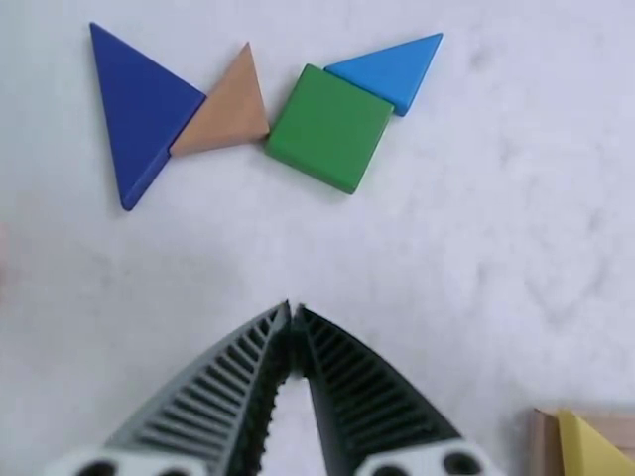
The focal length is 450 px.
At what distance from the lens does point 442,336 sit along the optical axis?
0.535 ft

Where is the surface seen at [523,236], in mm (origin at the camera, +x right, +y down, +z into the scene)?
(78, -1, 170)

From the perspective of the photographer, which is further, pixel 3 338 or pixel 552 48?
pixel 552 48

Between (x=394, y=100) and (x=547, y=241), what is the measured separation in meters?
0.08

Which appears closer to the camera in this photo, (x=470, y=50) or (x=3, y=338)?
(x=3, y=338)

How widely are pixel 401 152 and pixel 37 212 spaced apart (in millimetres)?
133

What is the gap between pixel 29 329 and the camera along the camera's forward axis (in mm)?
152

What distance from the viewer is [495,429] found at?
16.0cm

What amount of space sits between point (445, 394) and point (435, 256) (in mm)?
49

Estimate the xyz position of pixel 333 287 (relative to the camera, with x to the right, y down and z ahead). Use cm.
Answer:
(0.6, 1.7, 16.2)

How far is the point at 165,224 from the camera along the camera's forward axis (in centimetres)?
16.1

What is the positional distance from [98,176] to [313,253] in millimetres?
82

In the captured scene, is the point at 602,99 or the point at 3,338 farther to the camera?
the point at 602,99

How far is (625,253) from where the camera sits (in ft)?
0.57

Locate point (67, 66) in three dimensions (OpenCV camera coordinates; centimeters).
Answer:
(-9.2, -6.4, 16.5)

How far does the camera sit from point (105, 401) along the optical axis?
0.496 feet

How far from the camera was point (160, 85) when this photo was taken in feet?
0.54

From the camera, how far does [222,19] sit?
0.17 meters

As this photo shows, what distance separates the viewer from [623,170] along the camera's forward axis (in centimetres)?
17.7

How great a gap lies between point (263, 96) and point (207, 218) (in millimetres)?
51

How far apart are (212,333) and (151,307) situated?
0.91 inches
